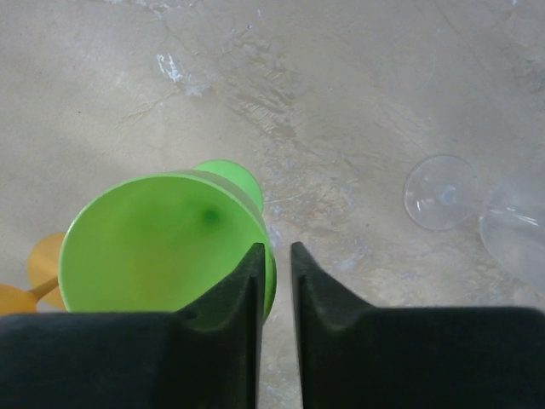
[request] How much distance separates the camera from the point at (x=467, y=226)? In cm, please. Reply in plain English.
[reply] It's 30.4 cm away.
[request] What's the as-the-crow-flies distance from the point at (x=466, y=224) to the point at (x=312, y=57)? In cm, please. Reply in plain English.
[reply] ~20.2 cm
[request] Estimate the real-world distance between the point at (x=304, y=105) and the point at (x=119, y=119). In cm, please. Reply in plain English.
[reply] My estimate is 15.5 cm.
[request] I'd like the distance from the camera to the point at (x=304, y=209). In cm, please. Reply in plain English.
[reply] Depth: 29.6 cm.
[request] how about the point at (x=466, y=224), is it farther than 50 cm from the camera
[reply] No.
[request] Depth estimate for the point at (x=170, y=110), please. In cm, please. Reply in plain English.
[reply] The point at (x=170, y=110) sits about 27.7 cm away.
[request] Distance, the point at (x=467, y=226) to the point at (x=170, y=110)? In cm, please. Reply in plain English.
[reply] About 28.2 cm apart.
